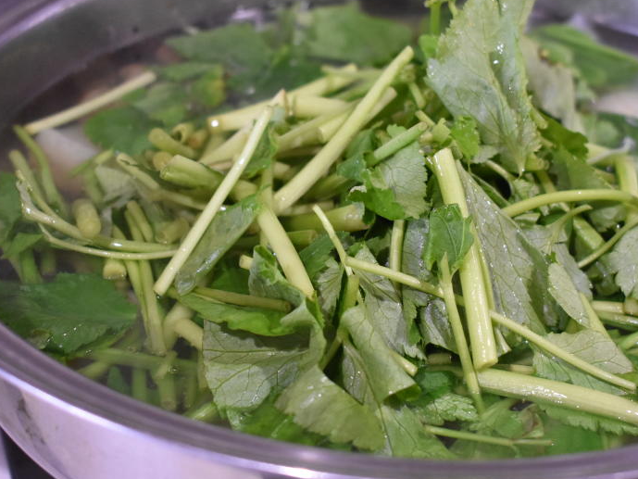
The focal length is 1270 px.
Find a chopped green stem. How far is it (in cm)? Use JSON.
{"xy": [469, 268], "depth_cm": 34.4}
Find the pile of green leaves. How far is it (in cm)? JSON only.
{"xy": [417, 240], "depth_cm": 34.9}
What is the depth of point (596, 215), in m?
0.379
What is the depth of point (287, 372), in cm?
33.0
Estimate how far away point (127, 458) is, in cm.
29.3
